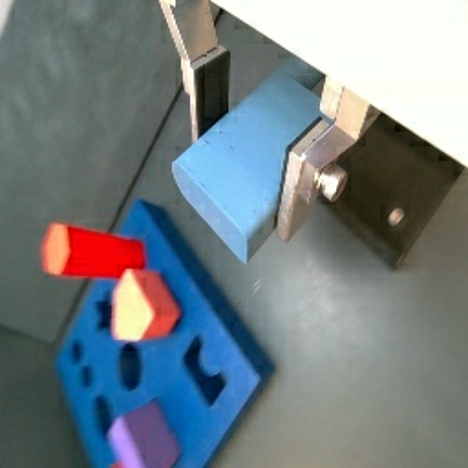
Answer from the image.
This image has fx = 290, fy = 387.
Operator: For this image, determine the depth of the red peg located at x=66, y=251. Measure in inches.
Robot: 10.7 in
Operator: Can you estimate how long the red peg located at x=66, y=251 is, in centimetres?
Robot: 10.5 cm
